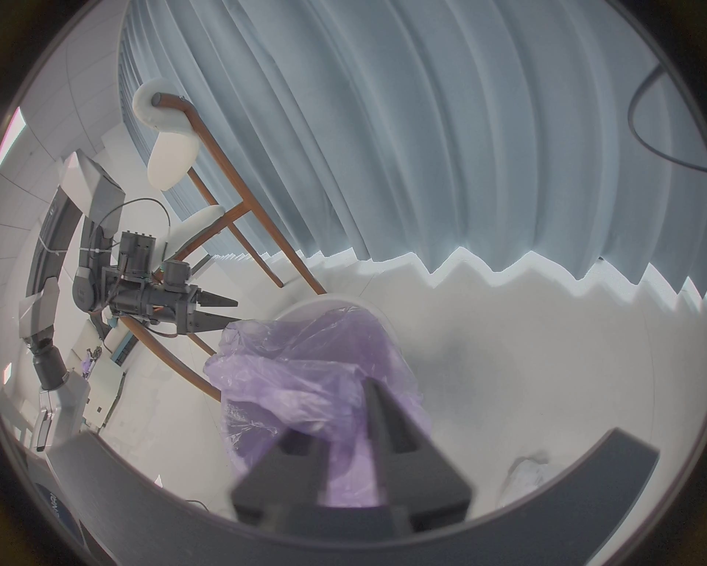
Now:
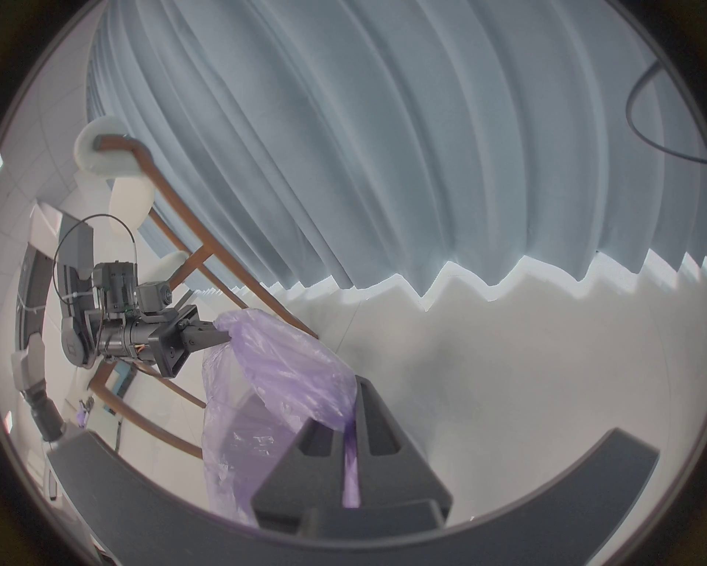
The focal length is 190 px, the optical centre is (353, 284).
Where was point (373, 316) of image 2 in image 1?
[385, 287]
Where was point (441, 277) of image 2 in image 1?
[451, 259]
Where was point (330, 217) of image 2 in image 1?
[358, 192]
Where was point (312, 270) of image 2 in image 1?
[334, 240]
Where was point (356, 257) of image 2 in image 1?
[377, 231]
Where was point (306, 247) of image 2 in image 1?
[332, 219]
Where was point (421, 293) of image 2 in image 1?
[431, 270]
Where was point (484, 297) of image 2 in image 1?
[488, 282]
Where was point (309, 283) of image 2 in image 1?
[329, 253]
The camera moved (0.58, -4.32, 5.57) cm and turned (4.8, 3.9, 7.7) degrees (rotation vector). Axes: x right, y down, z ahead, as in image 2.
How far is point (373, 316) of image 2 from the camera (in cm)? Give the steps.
In image 1: (385, 287)
Lens distortion: small
Corrected for the turn = (385, 287) rotated by (-4.8, -3.9, -7.7) degrees = (373, 299)
Parallax in y = 299 − 316 = -17 px
Pixels from centre = 299 − 284 = 15 px
Depth = (focal length × move down − pixels from centre × move ahead) / parallax = (190 × (-4.32) − 15 × 5.57) / (-17) = (-820.8 − 83.55) / (-17) = -904.35 / (-17) = 53.2 cm
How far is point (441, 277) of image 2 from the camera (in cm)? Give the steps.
In image 1: (451, 259)
Lens distortion: too large to triangulate
Estimated depth ≈ 51.3 cm
